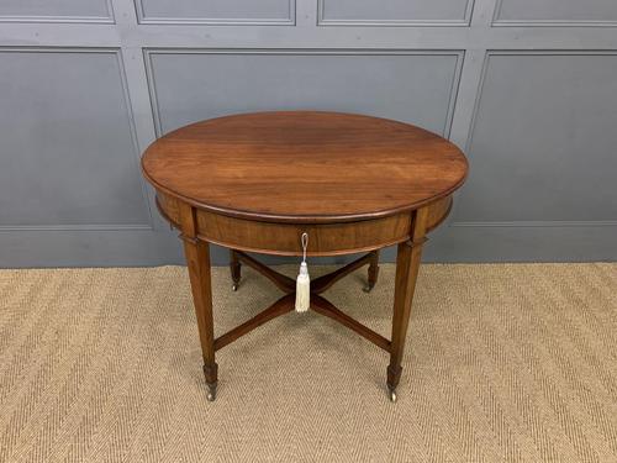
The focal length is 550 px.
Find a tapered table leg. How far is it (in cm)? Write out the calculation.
Location: (200, 295)
Opposite edges: (188, 206), (215, 396)
Size in the image = sqrt((215 - 188)^2 + (396 - 206)^2) = 192 px
True size: about 54.9 cm
Distance from the camera = focal length * true size / size in the image = 550 * 54.9 / 192 = 157.3 cm
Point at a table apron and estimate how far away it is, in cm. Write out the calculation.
Location: (295, 231)
Opposite edges: (162, 214), (436, 226)
Size in the image = sqrt((436 - 162)^2 + (226 - 214)^2) = 274 px
True size: about 69.8 cm
Distance from the camera = focal length * true size / size in the image = 550 * 69.8 / 274 = 140.1 cm
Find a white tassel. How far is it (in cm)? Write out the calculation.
Location: (304, 282)
Opposite edges: (302, 311), (305, 233)
Size in the image = sqrt((305 - 302)^2 + (311 - 233)^2) = 78 px
True size: about 20.8 cm
Distance from the camera = focal length * true size / size in the image = 550 * 20.8 / 78 = 146.7 cm
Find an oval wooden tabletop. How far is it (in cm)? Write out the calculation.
Location: (305, 166)
Opposite edges: (142, 163), (465, 168)
Size in the image = sqrt((465 - 142)^2 + (168 - 163)^2) = 323 px
True size: about 90.1 cm
Distance from the camera = focal length * true size / size in the image = 550 * 90.1 / 323 = 153.4 cm
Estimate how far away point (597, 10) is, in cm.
198.4
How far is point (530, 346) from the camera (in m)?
2.066
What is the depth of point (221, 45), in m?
1.955
